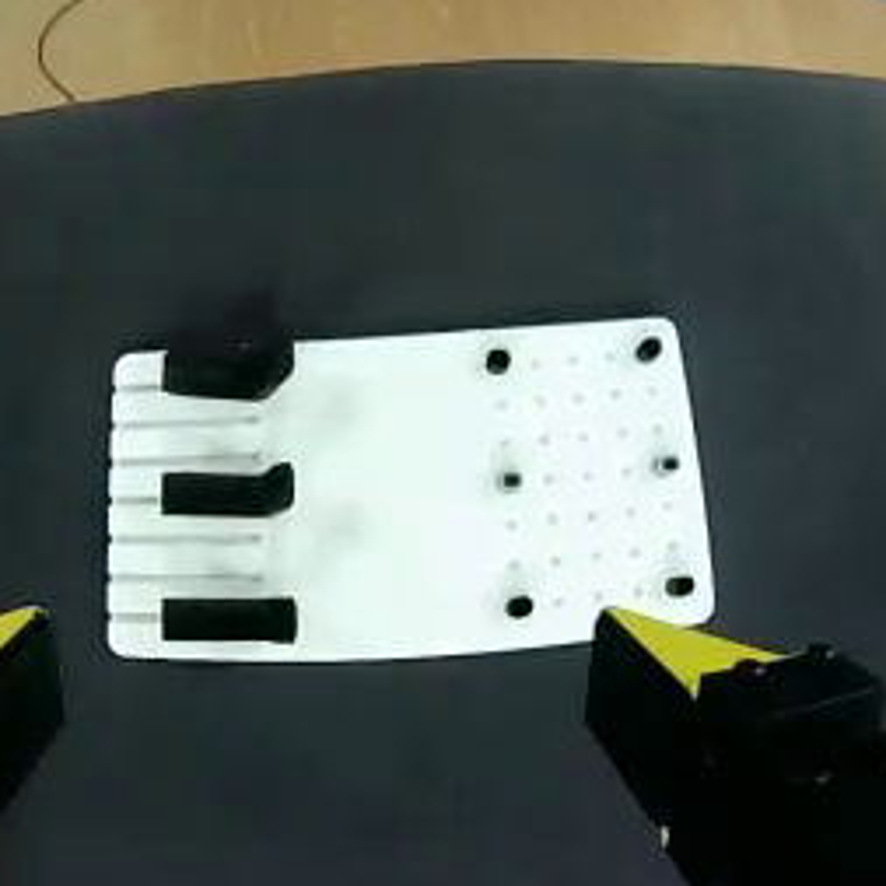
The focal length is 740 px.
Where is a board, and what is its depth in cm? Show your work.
Position in the image: (600, 544)
Edge pixels: (391, 337), (413, 659)
Size in pixels = √((413 − 391)² + (659 − 337)²) = 323 px
True size ≈ 15.8 cm
Distance = focal length × true size / size in pixels = 740 × 15.8 / 323 = 36.2 cm
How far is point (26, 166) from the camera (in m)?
0.445
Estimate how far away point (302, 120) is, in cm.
43.4
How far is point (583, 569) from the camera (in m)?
0.328
